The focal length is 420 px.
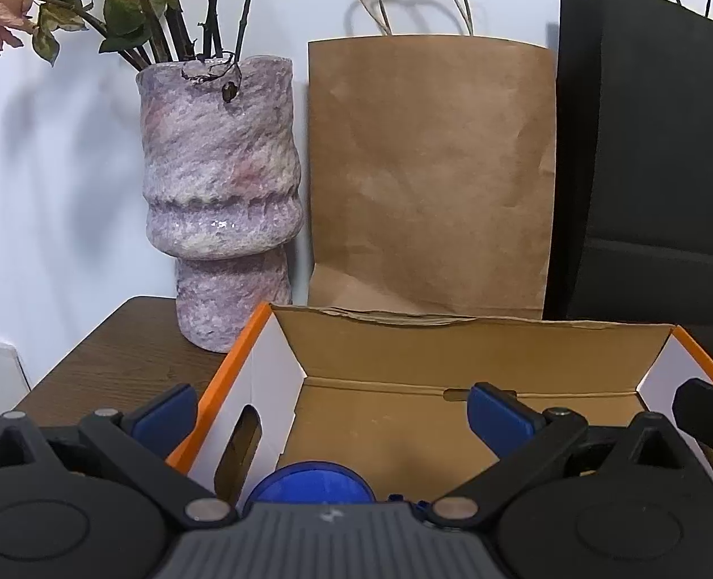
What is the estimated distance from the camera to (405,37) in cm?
28.6

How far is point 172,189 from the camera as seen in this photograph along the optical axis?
0.275 m

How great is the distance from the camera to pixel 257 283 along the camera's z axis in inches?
13.31

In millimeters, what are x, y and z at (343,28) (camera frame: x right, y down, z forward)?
(-9, -234, 328)

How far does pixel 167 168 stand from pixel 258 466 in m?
0.211

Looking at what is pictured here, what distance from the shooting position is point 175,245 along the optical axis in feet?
0.960

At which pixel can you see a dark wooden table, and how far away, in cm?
[109, 357], 33.3 cm

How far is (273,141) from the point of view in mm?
290

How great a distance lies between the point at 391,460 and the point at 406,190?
19.9cm

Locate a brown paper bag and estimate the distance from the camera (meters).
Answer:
(426,176), 0.316 meters

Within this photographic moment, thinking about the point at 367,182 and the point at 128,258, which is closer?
the point at 367,182

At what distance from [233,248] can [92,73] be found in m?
0.304

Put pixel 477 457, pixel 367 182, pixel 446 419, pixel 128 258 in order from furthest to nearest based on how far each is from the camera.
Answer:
pixel 128 258 → pixel 367 182 → pixel 446 419 → pixel 477 457

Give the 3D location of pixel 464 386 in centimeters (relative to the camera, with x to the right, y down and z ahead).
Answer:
(8.3, 7.4, 31.0)

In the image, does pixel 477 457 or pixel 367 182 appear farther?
pixel 367 182

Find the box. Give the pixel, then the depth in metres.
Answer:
[450, 357], 0.299 metres

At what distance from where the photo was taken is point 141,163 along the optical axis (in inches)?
15.89

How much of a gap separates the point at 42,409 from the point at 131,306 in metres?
0.178

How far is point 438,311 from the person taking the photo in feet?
1.133

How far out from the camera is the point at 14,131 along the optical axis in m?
0.397
